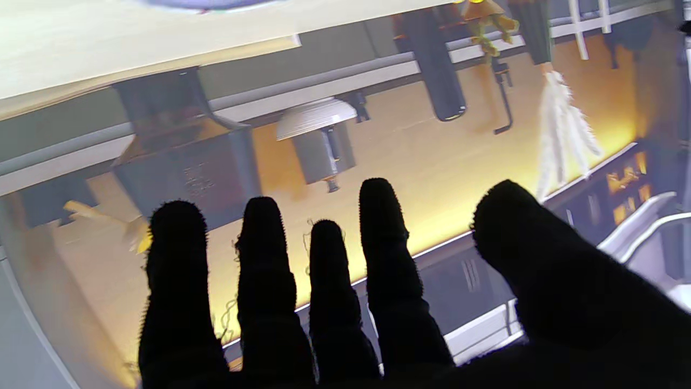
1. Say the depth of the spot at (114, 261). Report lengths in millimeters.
441 millimeters
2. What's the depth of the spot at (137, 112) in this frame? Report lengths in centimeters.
43.9 centimeters
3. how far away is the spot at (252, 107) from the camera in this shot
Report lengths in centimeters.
48.9 centimeters
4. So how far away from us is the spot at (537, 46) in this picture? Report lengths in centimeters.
70.7 centimeters
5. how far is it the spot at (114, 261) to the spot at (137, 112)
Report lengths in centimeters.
22.8 centimeters
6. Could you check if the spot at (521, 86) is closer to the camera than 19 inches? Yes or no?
No
